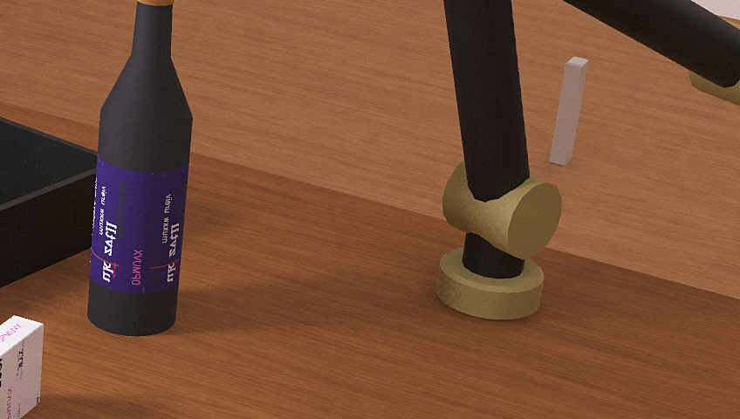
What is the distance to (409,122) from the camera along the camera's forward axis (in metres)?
4.58

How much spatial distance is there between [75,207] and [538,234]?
1.378 feet

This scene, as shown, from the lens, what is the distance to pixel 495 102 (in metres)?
1.56

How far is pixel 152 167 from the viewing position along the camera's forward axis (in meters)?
1.49

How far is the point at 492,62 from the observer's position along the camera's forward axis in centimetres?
153.2

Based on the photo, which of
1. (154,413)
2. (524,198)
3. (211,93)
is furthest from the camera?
(211,93)

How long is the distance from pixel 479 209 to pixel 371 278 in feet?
0.46

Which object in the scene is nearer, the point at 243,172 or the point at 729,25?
the point at 729,25

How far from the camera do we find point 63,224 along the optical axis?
1649 millimetres

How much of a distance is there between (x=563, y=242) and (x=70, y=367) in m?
2.60

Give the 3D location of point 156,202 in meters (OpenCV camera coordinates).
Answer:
(-0.175, -0.005, 1.499)

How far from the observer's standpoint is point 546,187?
1626mm

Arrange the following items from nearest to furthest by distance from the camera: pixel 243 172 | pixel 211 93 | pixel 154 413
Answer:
pixel 154 413 → pixel 243 172 → pixel 211 93

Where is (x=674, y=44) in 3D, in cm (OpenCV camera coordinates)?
(27.7, -15.1, 166.4)

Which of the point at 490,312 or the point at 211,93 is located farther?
the point at 211,93

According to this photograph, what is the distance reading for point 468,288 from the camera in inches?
64.65

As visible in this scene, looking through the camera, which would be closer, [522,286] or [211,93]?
[522,286]

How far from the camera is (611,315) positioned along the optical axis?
1693mm

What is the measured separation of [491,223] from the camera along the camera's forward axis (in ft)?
5.31

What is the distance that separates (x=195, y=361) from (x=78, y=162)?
29.8cm

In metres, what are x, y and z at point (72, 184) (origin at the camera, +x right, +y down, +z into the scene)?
(-0.267, -0.022, 1.643)

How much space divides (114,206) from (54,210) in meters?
0.15

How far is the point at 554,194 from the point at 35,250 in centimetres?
46.6
